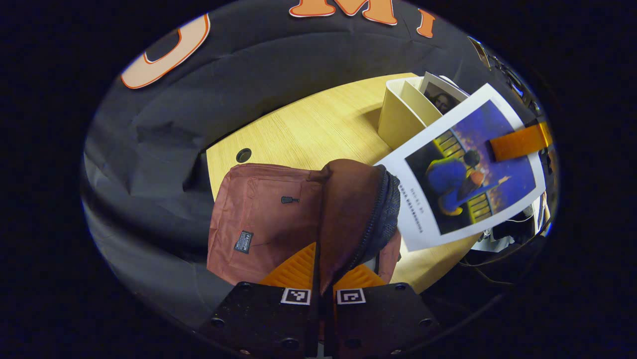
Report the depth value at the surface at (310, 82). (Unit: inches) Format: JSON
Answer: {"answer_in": 17.6}
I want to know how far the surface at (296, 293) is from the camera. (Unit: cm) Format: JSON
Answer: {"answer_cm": 6.3}
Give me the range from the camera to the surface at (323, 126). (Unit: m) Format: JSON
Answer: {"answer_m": 0.470}
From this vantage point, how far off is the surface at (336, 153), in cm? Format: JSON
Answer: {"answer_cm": 42.8}
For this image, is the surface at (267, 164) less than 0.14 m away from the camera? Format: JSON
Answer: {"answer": false}
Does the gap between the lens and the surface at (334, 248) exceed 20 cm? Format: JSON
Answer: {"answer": false}
